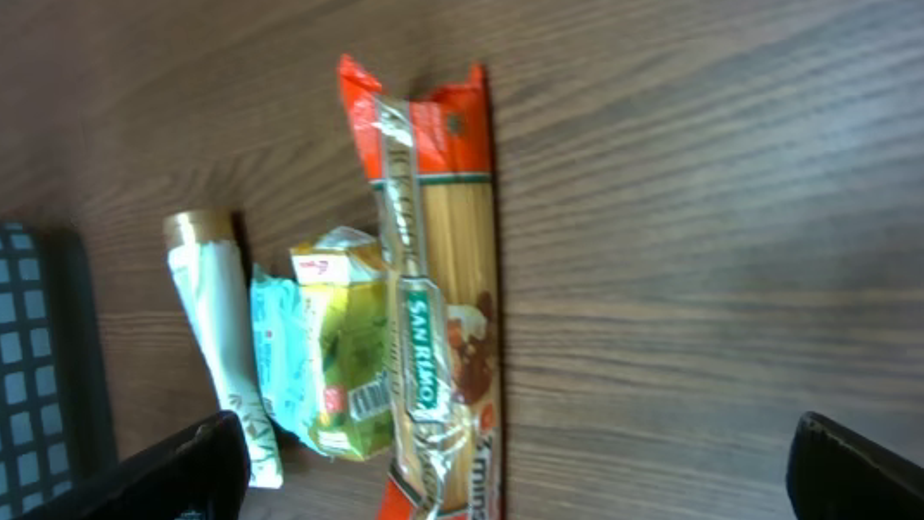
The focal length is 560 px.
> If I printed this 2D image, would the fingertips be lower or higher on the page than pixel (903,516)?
higher
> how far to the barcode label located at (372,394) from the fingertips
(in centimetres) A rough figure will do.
about 27 centimetres
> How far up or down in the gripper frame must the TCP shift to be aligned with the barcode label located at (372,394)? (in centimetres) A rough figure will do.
16 centimetres down
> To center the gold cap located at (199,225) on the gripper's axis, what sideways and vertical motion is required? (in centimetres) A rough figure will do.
24 centimetres left and 9 centimetres down
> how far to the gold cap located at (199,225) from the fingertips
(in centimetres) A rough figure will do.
about 40 centimetres
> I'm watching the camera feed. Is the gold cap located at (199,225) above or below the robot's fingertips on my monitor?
above
